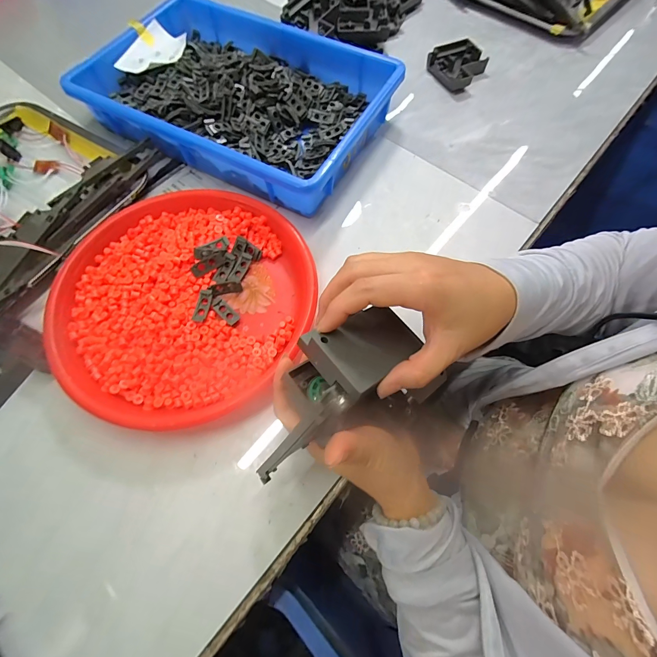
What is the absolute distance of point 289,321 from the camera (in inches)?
12.96

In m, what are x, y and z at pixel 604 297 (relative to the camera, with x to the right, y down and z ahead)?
(0.242, -0.027, 0.284)

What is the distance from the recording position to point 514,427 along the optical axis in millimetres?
303

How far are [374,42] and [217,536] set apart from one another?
2.195 ft

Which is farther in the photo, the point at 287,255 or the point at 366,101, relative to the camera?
the point at 366,101

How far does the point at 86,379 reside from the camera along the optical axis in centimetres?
29.6

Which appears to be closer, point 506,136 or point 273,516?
point 273,516

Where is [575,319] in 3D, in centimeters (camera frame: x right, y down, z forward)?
(21.8, -0.8, 28.6)

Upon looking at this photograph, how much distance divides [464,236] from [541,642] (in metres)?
0.350

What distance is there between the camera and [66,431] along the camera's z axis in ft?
0.967

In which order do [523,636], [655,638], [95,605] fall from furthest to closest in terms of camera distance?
[95,605]
[523,636]
[655,638]

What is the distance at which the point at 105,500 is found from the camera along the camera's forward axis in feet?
0.898

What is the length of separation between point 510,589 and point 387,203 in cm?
38.0

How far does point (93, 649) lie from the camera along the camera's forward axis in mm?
234

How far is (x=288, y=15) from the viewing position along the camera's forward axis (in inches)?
18.06

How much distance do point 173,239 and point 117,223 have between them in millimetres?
64

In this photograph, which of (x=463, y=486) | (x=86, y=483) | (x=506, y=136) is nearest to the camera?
(x=86, y=483)

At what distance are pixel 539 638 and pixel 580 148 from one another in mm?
541

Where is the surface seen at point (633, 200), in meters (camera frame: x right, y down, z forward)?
(0.703, -0.295, 0.747)

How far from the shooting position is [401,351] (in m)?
0.211

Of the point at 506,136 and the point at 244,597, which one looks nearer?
the point at 244,597

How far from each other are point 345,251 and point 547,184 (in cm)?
27.9

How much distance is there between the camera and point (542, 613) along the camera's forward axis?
18.4 centimetres
